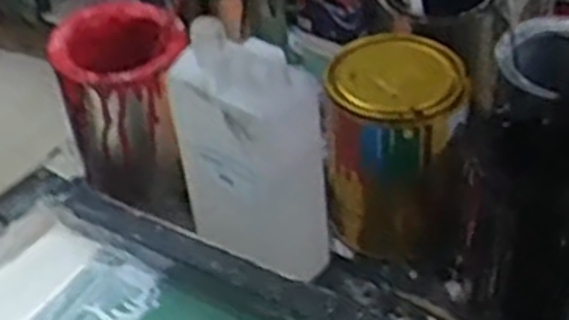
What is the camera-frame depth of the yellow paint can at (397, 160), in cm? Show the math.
Opposite edges: (395, 32), (395, 261)
True size parallel to the image plane ≈ 18.6 cm
Apparent size = 261 - 32 = 229 px
Focal length ≈ 960 px
Distance = focal length * true size / apparent size = 960 * 18.6 / 229 = 78.0 cm
